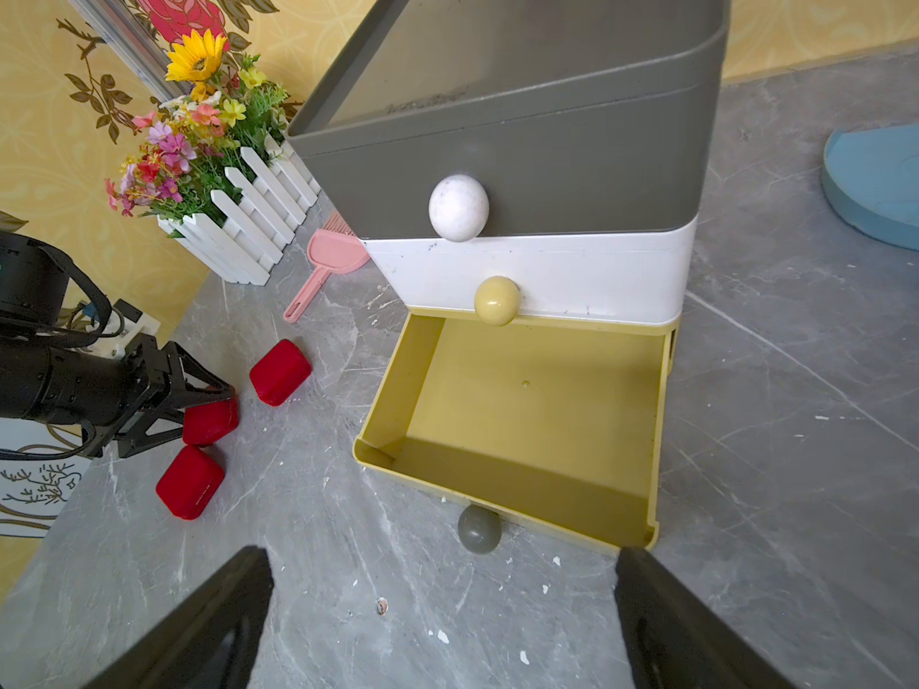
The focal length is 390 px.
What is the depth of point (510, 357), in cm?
33.6
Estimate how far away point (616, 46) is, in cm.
14.9
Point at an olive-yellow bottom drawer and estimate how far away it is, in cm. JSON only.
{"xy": [517, 417], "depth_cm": 30.8}
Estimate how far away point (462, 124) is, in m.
0.162
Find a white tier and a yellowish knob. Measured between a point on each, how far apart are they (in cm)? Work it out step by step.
White tier: pixel (616, 276), depth ≈ 20.3 cm
Yellowish knob: pixel (498, 297), depth ≈ 23.2 cm
Offset across the image ≈ 5.7 cm
Depth offset = 23.2 - 20.3 = 2.9 cm
Distance = √(offset across the image² + depth offset²) = √(5.7² + 2.9²) = 6.4 cm
